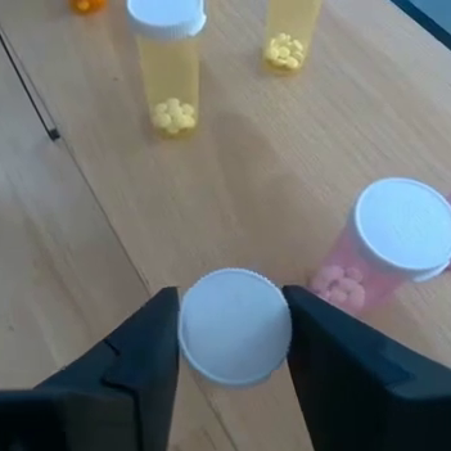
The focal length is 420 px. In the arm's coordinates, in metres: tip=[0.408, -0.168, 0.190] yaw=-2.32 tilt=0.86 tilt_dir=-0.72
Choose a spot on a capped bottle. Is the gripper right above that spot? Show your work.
Capped bottle: pixel (237, 325)
Where the gripper would land: (237, 302)
Offset right in the image ≈ -0.001 m
Offset up in the image ≈ -0.009 m
Image right, in the arm's axes = (cos(yaw), sin(yaw)) = (cos(-2.32), sin(-2.32)) = (-0.681, -0.732)
Image up, in the arm's axes = (-sin(yaw), cos(yaw)) = (0.732, -0.681)
Move = offset right × image right + offset up × image up = -0.001 × (-0.681, -0.732) + (-0.009) × (0.732, -0.681) = (-0.006, 0.007) m
Target = tip + move = (0.408, -0.168) + (-0.006, 0.007) = (0.402, -0.161) m
Distance to move = √((-0.006)² + 0.007²) = 0.009 m
Lined up (within 0.02 m)? 0.009 < 0.02, so yes
